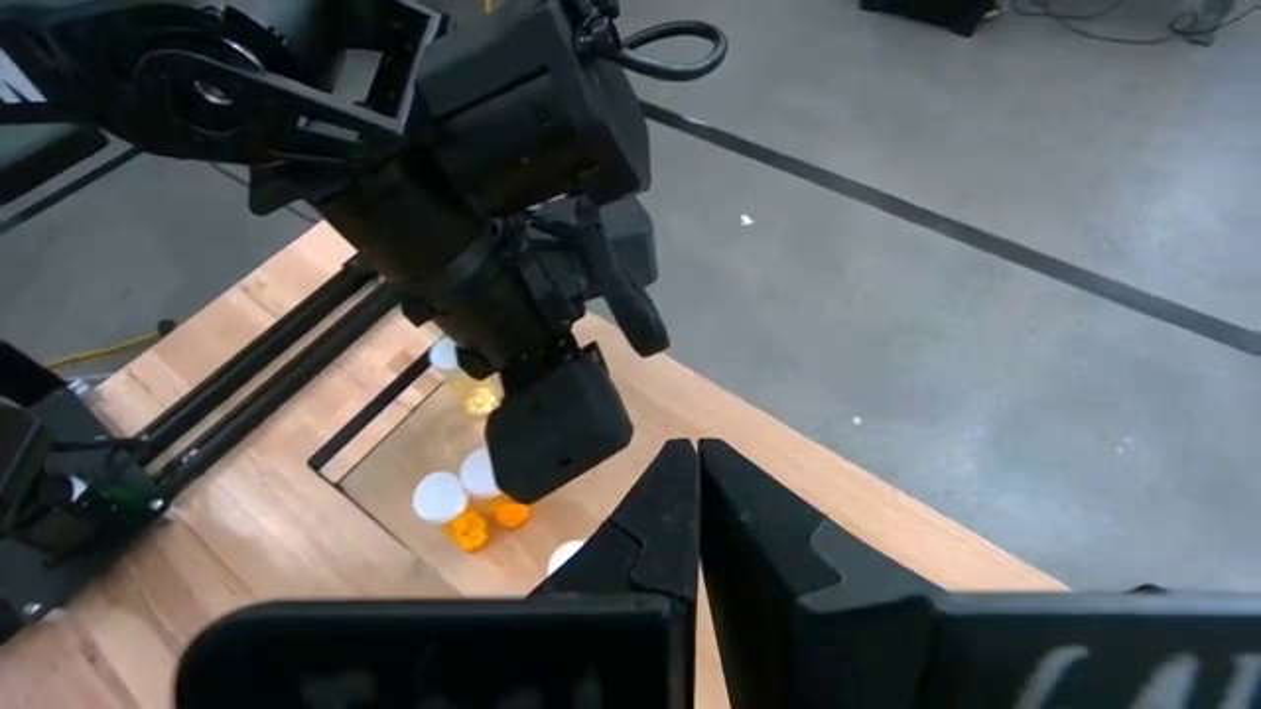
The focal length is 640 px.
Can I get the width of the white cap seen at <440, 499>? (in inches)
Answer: About 1.0 in, judging by the image.
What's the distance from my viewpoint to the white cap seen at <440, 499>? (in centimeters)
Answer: I'd say 32.5 cm.
